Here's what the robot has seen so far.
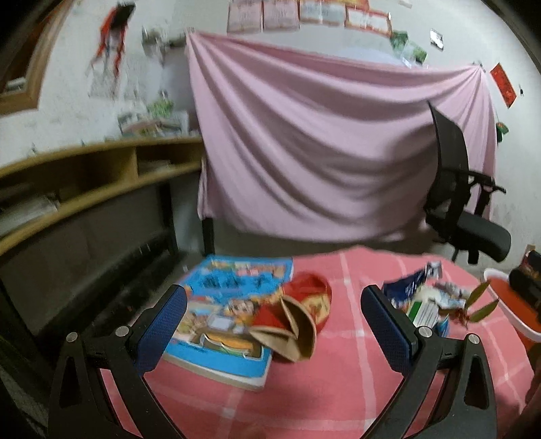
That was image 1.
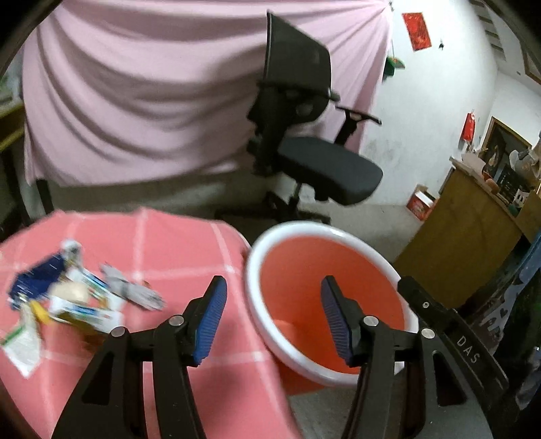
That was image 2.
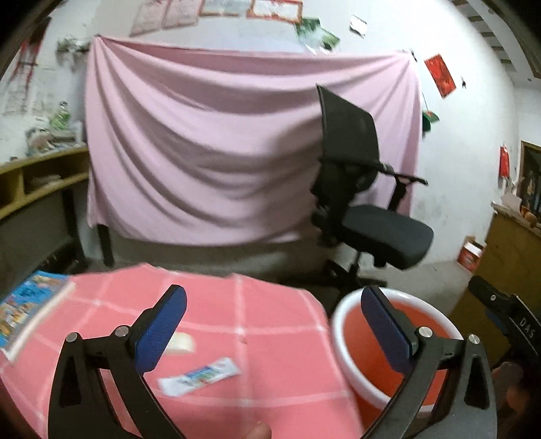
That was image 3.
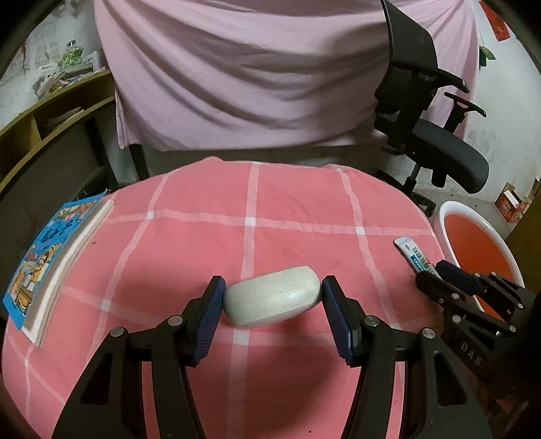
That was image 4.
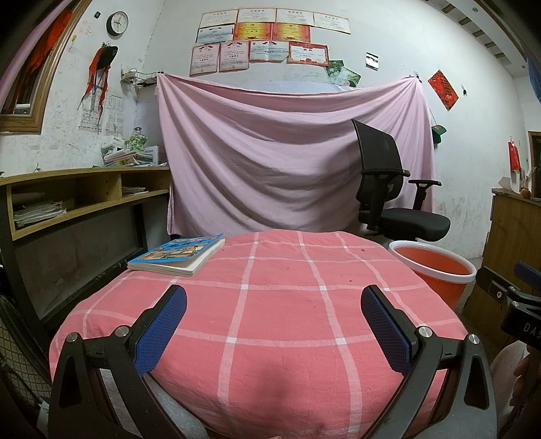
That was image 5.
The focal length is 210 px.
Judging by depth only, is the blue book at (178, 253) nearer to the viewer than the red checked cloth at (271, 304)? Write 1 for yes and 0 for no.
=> 0
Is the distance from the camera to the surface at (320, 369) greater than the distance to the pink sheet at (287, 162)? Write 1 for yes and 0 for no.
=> 0
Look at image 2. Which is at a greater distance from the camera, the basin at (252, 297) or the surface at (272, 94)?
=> Measured from the camera, the farther of the basin at (252, 297) and the surface at (272, 94) is the surface at (272, 94).
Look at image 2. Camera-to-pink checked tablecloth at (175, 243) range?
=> The picture puts the pink checked tablecloth at (175, 243) at a depth of 24.7 centimeters.
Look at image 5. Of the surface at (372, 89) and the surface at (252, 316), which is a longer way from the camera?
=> Comparing how far the surface at (372, 89) and the surface at (252, 316) are from the camera, the farther is the surface at (372, 89).
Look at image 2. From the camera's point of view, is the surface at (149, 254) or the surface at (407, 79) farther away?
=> Seen from the camera, of the surface at (407, 79) and the surface at (149, 254) the further one is the surface at (407, 79).
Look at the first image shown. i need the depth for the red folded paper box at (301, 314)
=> The range from the camera to the red folded paper box at (301, 314) is 16.8 centimeters.
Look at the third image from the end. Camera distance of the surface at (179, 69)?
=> The surface at (179, 69) is at a depth of 65.7 centimeters.
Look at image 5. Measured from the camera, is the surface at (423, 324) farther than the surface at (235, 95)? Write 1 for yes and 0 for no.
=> 0
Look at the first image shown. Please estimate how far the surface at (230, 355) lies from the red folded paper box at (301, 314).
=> The real-world distance between the surface at (230, 355) and the red folded paper box at (301, 314) is approximately 7.1 centimeters.
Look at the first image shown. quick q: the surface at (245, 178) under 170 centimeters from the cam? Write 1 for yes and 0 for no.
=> 1
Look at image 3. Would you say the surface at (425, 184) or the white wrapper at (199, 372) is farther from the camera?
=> Of the surface at (425, 184) and the white wrapper at (199, 372), the camera is farther from the surface at (425, 184).
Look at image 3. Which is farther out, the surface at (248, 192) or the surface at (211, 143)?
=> Of the surface at (248, 192) and the surface at (211, 143), the one sitting further away is the surface at (248, 192).
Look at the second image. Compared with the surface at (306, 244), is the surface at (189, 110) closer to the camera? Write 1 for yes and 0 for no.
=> 0
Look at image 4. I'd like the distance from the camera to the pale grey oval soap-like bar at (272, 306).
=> The pale grey oval soap-like bar at (272, 306) has a depth from the camera of 9.8 centimeters.
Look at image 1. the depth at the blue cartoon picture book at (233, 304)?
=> From the lens, the blue cartoon picture book at (233, 304) is about 22.0 centimeters away.
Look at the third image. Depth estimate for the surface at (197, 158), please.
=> In camera coordinates, the surface at (197, 158) has a depth of 82.7 centimeters.
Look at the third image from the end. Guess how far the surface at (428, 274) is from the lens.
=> Measured from the camera, the surface at (428, 274) is 131.6 centimeters away.
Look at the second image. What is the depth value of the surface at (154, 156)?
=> Relative to the camera, the surface at (154, 156) sits at a depth of 76.3 centimeters.
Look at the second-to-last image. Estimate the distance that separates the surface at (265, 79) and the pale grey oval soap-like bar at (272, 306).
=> The Euclidean distance from the surface at (265, 79) to the pale grey oval soap-like bar at (272, 306) measures 84.5 centimeters.
